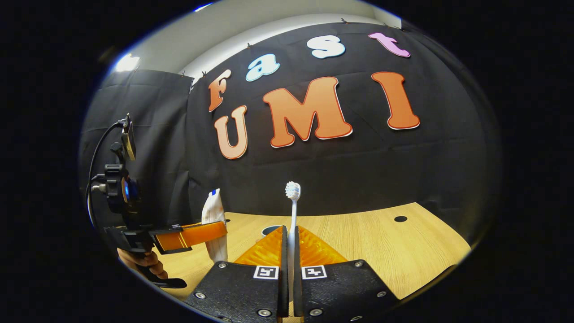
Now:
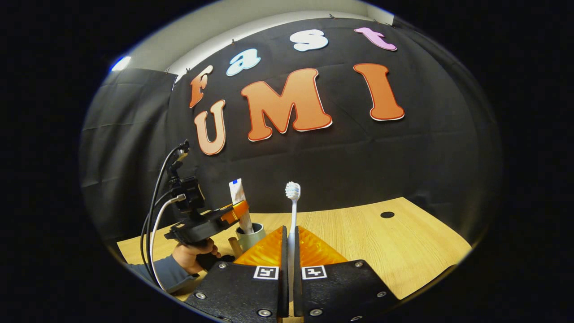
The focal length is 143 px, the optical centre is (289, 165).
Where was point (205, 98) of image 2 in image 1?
[225, 103]
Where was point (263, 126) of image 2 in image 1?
[286, 133]
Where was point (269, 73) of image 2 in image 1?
[290, 80]
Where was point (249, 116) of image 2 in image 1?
[271, 123]
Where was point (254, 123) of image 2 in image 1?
[277, 129]
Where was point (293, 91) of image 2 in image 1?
[314, 100]
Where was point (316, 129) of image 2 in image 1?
[337, 137]
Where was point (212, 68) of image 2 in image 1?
[230, 72]
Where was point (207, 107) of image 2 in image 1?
[228, 112]
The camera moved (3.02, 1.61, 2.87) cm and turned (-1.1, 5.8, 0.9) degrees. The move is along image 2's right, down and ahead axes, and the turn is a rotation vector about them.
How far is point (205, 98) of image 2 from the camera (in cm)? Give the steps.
Match in image 1: (225, 103)
Lens distortion: too large to triangulate
Depth: about 68.8 cm
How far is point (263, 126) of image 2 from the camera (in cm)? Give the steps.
Match in image 1: (286, 133)
Lens distortion: too large to triangulate
Depth: about 58.7 cm
